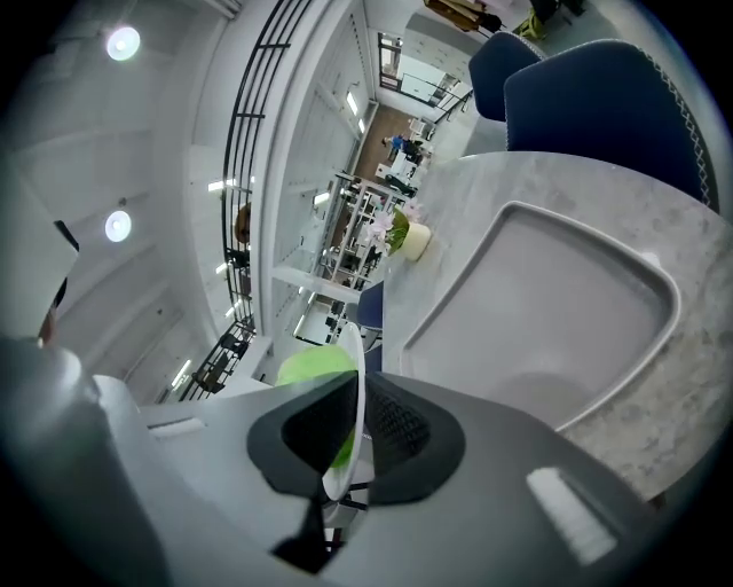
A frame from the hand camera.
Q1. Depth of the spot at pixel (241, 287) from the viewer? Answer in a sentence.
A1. That's 4.022 metres.

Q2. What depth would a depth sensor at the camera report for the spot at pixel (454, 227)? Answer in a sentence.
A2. The spot at pixel (454, 227) sits about 0.411 metres away.

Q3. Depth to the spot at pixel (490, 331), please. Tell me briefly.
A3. Looks like 0.209 metres.

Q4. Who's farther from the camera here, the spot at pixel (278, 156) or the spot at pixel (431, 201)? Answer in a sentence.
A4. I'd go with the spot at pixel (278, 156).

